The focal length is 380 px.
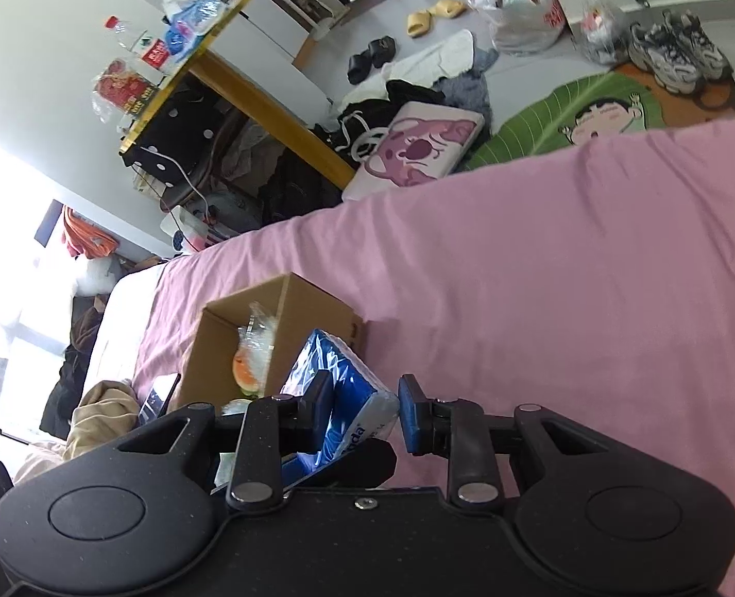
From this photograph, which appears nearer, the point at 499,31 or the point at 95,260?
the point at 499,31

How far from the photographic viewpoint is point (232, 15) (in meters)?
0.50

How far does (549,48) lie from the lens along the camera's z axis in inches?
34.90

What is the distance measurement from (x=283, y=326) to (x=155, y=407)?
417 millimetres

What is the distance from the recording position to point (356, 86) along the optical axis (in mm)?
1528

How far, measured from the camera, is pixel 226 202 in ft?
4.12

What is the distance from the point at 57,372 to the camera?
74.96 inches

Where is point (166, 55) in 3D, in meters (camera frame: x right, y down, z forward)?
(-0.428, -0.513, 0.610)

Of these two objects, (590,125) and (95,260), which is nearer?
(590,125)

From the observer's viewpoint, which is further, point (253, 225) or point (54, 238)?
point (54, 238)

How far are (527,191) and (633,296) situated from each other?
0.12 meters

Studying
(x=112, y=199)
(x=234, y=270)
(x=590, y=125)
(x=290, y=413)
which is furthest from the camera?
(x=112, y=199)

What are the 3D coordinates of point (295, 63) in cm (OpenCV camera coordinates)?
(-46.5, -152.2, 212.2)

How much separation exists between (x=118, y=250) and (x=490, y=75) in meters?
2.15

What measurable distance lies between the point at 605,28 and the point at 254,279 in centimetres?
100.2

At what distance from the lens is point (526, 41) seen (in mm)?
891

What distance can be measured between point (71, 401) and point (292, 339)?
2285mm

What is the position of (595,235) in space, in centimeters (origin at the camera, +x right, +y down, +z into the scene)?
(15.7, -4.2, 22.7)

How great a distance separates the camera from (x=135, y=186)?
4.228ft

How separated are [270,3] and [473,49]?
1.74 metres

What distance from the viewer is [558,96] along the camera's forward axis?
2.674 feet

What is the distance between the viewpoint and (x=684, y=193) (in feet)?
0.61

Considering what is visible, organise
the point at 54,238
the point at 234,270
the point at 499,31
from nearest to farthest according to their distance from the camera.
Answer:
the point at 234,270, the point at 499,31, the point at 54,238
